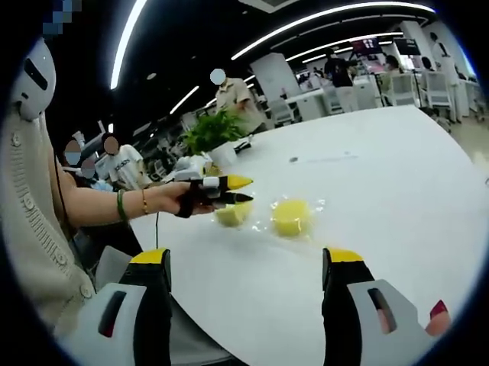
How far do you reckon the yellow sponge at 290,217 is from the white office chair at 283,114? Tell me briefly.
I'd say 336.6 cm.
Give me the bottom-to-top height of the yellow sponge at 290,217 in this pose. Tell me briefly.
Its top is 4.0 cm up.
